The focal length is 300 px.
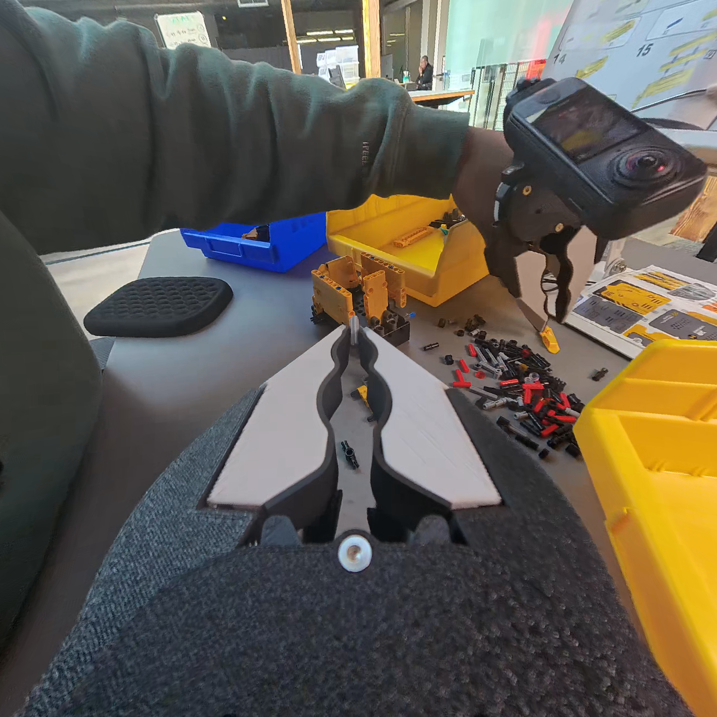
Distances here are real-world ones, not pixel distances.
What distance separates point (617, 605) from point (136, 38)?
36.4 centimetres

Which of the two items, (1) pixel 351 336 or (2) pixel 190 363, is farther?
(2) pixel 190 363

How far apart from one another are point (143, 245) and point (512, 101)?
3.342 m

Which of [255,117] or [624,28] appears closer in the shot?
[255,117]

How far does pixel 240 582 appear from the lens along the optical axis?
0.048 m

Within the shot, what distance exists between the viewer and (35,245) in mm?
238

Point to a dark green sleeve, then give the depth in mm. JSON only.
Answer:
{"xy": [194, 128], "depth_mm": 230}

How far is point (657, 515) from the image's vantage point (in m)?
0.143

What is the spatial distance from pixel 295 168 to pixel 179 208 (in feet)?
0.350

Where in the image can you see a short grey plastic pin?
(354, 329)

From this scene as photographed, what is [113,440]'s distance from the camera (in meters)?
0.264

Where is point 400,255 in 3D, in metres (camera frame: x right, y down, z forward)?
(0.068, -0.166, 0.488)

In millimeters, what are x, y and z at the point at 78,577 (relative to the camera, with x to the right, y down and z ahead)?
(-175, 137, 188)

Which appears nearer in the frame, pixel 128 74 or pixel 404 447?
pixel 404 447

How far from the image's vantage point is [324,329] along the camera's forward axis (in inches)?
14.21

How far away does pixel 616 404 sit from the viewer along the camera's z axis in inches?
7.19

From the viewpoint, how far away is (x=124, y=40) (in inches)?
8.07

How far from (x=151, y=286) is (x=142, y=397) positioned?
21.7 centimetres

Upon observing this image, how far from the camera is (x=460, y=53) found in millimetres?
4499
